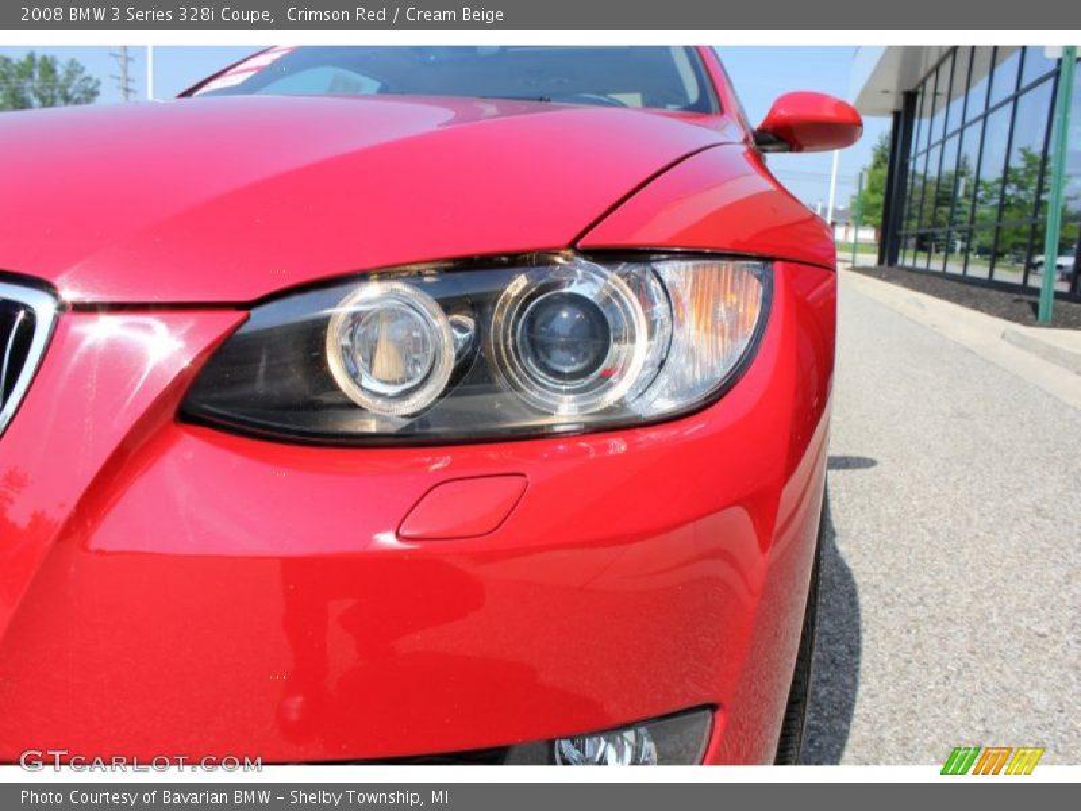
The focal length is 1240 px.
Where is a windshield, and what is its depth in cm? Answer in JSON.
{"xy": [479, 75], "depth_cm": 232.3}
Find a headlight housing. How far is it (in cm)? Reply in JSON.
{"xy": [491, 352], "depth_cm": 128.4}
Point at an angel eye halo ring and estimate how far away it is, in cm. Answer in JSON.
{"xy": [573, 337], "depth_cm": 128.9}
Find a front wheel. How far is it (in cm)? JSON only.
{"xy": [803, 664], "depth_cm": 157.6}
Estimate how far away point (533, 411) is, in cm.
125.9
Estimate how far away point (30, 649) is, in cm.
114.7
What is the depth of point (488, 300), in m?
1.282
